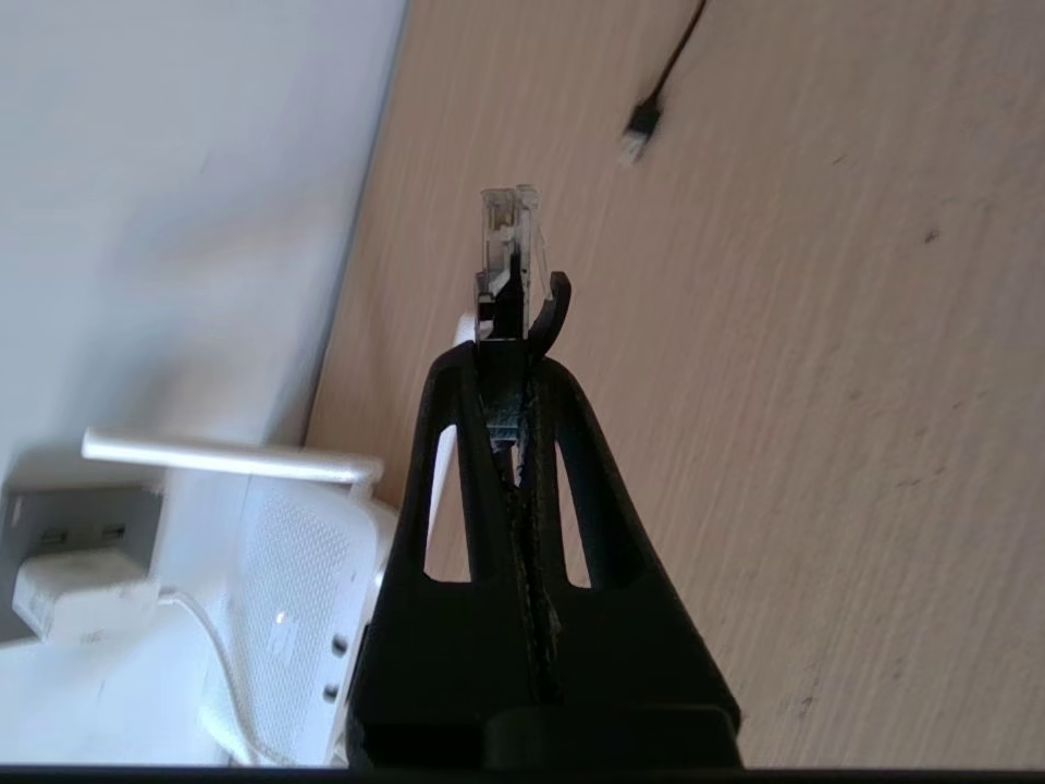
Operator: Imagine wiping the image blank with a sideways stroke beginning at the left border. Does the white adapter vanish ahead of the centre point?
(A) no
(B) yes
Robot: B
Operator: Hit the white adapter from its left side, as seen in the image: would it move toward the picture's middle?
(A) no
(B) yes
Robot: B
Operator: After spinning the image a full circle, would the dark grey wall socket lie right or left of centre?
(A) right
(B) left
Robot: B
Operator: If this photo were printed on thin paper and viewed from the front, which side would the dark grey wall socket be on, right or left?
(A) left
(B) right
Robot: A
